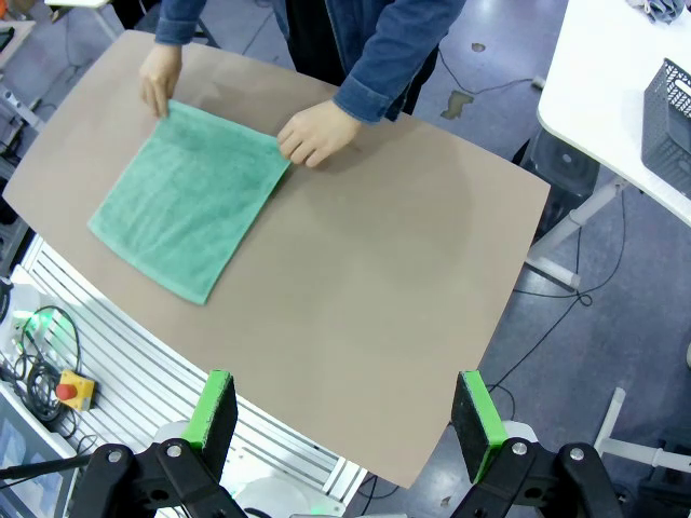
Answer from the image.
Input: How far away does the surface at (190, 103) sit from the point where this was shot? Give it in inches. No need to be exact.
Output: 30
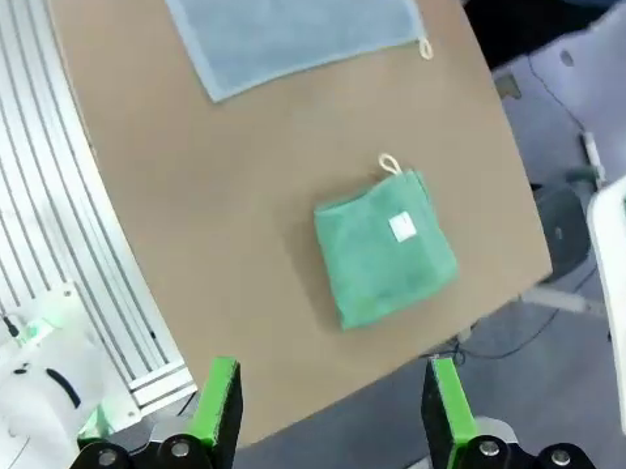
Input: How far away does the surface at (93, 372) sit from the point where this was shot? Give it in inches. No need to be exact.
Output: 25
